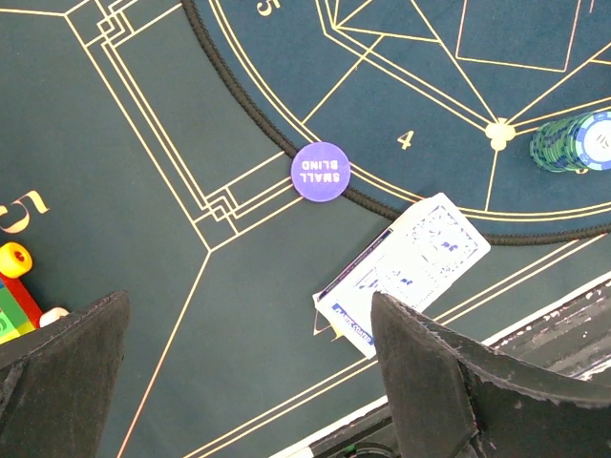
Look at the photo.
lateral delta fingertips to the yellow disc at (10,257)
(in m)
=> 0.198m to the left
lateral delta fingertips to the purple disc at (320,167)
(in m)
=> 0.047m to the right
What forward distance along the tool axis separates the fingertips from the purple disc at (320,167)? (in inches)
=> Approximately 6.9in
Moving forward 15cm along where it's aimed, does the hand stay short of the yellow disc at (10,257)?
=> No
